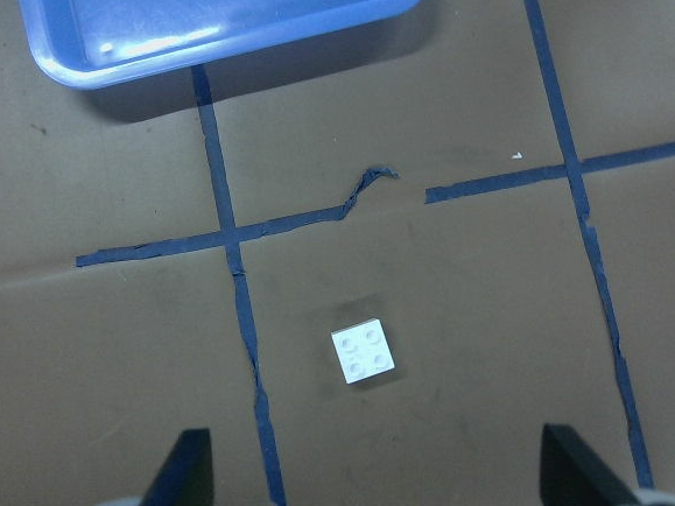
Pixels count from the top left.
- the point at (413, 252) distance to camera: 36.0 cm
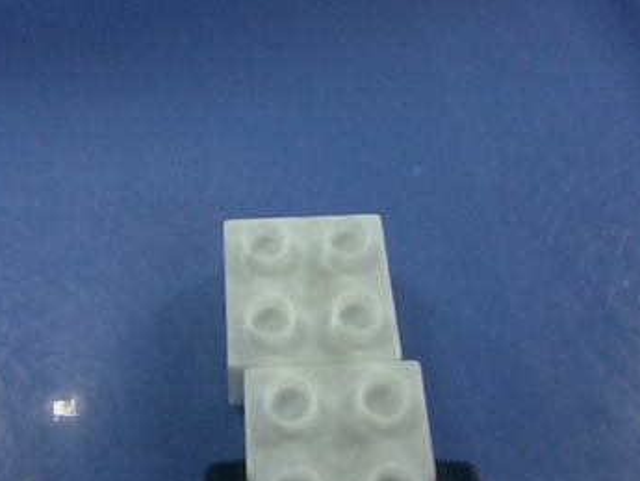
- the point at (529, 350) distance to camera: 18.1 cm
